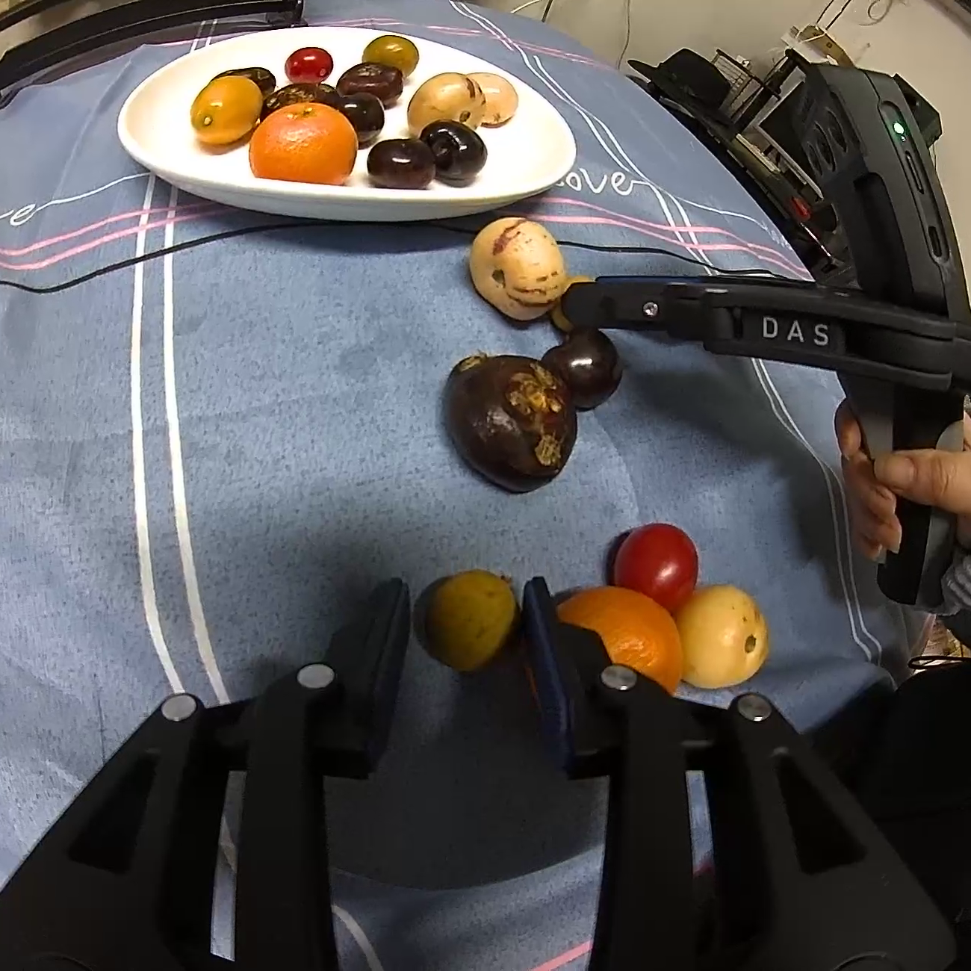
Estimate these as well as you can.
**To set a cup at the far left of the pair in the image, next to which object should it go, the yellow-green fruit at <469, 620> or the pale yellow fruit at <720, 636>?**
The yellow-green fruit.

**Suppose a robot drags the pale yellow fruit at <720, 636> a little to the left. Relative to the image, is that toward the centre or away from the centre?**
Toward the centre.

**If the picture were mirrored vertically, on which side of the yellow-green fruit at <469, 620> would the red tomato at <655, 563> show up, right or left?**
Right.

